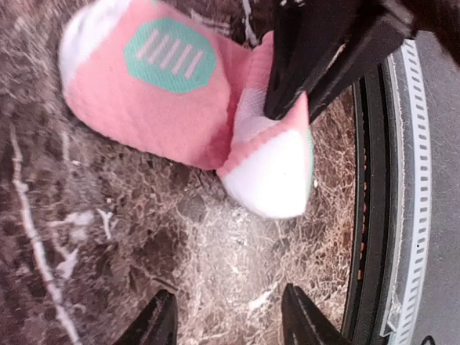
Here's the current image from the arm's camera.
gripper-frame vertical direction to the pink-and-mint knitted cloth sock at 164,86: up
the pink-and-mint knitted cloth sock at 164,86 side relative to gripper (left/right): left
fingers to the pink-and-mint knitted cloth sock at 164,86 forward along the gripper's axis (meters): 0.081
